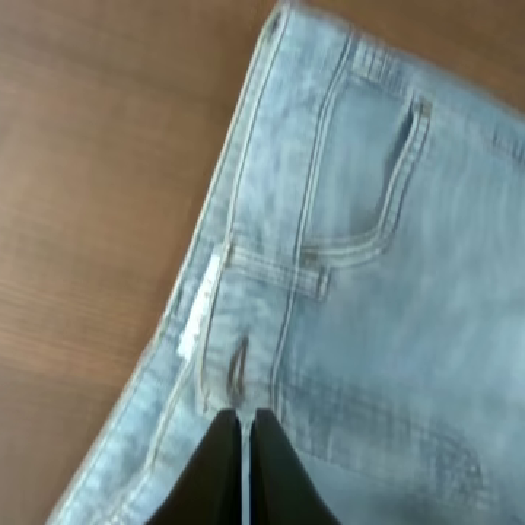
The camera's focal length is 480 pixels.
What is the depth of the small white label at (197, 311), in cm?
22.9
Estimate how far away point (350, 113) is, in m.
0.255
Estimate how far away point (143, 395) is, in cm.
21.7
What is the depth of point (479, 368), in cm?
26.7
